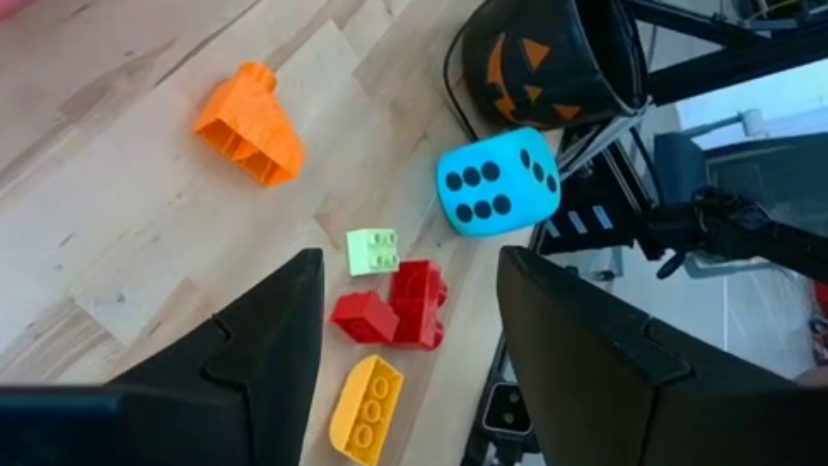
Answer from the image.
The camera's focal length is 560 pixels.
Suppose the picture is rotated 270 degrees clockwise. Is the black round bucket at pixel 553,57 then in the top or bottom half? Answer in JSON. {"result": "top"}
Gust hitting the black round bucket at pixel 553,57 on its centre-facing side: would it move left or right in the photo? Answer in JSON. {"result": "right"}
